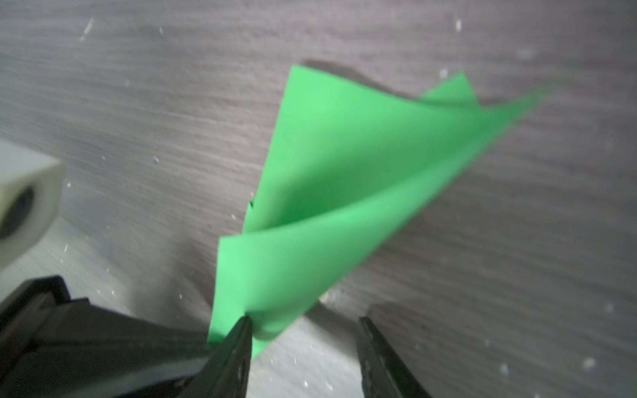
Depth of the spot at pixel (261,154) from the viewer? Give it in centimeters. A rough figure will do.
11 cm or so.

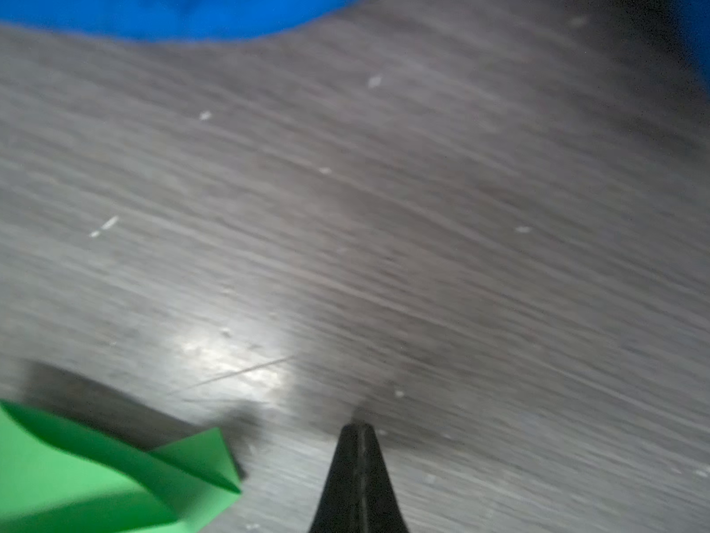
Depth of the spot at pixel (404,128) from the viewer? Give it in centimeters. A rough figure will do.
8 cm or so.

